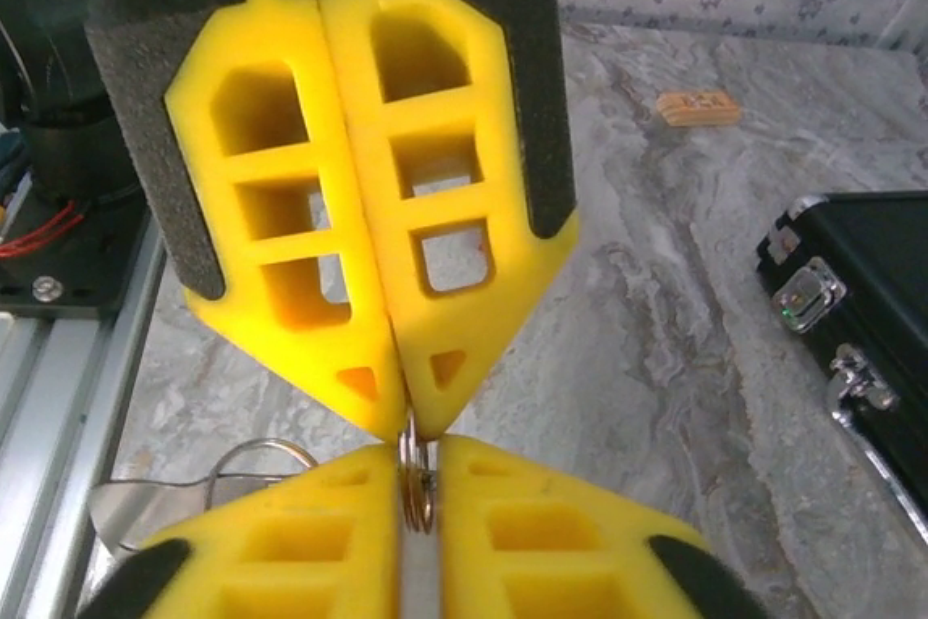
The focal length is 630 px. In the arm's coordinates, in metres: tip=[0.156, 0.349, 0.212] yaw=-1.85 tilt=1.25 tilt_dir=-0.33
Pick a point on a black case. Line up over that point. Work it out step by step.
Black case: pixel (843, 259)
Where the gripper would land: (419, 470)
Error right in the image ≈ 0.249 m
Error up in the image ≈ 0.185 m
Image right, in the arm's axes = (cos(yaw), sin(yaw)) = (cos(-1.85), sin(-1.85)) = (-0.276, -0.961)
Image up, in the arm's axes = (-sin(yaw), cos(yaw)) = (0.961, -0.276)
Move = error right · image right + error up · image up = 0.249 · (-0.276, -0.961) + 0.185 · (0.961, -0.276) = (0.109, -0.290) m
Target = tip + move = (0.156, 0.349) + (0.109, -0.290) = (0.265, 0.059) m
Distance to move = √(0.109² + (-0.290)²) = 0.310 m
Lined up to begin with (within 0.02 m)? 0.310 ≥ 0.02, so no
